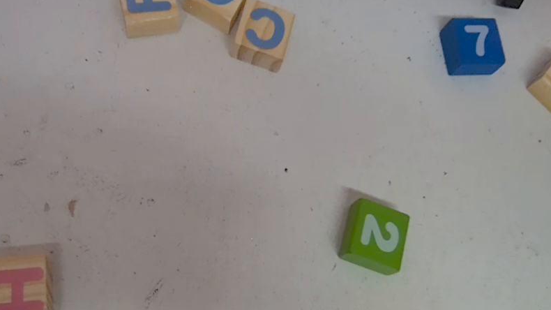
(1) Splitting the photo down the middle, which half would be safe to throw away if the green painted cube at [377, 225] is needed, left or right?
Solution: left
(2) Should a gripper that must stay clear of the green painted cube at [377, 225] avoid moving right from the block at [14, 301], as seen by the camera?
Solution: yes
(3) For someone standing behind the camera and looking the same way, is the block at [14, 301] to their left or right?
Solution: left
